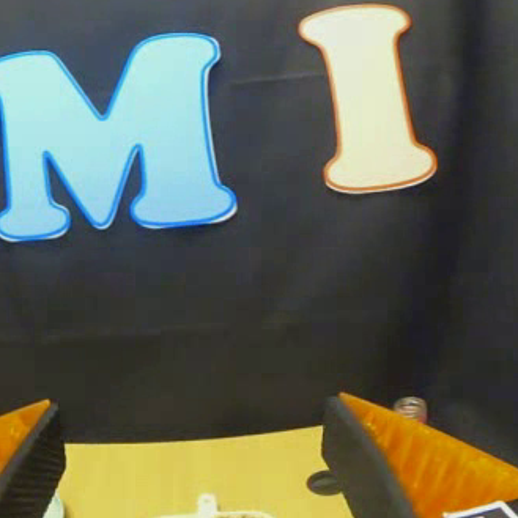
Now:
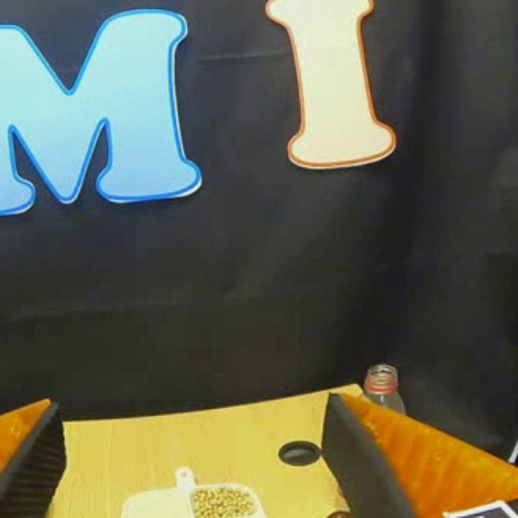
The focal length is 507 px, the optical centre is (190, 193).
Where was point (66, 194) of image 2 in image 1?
[101, 219]
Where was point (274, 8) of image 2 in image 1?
[308, 28]
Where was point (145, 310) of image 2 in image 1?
[179, 335]
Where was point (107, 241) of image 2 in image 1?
[142, 266]
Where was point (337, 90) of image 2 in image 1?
[375, 111]
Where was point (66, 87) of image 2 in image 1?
[100, 112]
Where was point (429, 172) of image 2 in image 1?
[471, 194]
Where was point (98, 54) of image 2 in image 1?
[131, 79]
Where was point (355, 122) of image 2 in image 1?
[393, 144]
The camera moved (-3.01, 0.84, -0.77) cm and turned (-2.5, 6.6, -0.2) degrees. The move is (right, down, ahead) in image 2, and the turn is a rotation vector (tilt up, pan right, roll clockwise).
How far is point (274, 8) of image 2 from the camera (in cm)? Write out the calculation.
Match in image 1: (308, 28)
Lens distortion: too large to triangulate
Depth by eye ≈ 67.2 cm
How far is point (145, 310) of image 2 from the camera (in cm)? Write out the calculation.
Match in image 1: (179, 335)
Lens distortion: too large to triangulate
Depth by eye ≈ 67.3 cm
